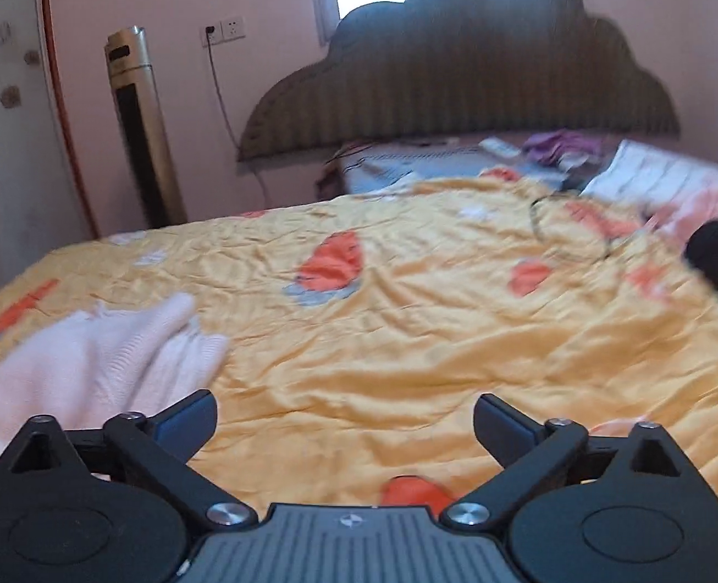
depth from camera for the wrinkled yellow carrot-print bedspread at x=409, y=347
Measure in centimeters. 35.7 centimeters
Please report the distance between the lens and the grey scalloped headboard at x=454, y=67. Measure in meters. 1.323 meters
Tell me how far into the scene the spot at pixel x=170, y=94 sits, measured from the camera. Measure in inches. 50.6 inches
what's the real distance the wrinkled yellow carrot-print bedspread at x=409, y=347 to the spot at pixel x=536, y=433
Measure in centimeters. 26.8 centimeters
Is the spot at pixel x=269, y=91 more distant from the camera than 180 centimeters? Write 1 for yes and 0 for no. 0
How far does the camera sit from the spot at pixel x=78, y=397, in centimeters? 25.5 centimeters
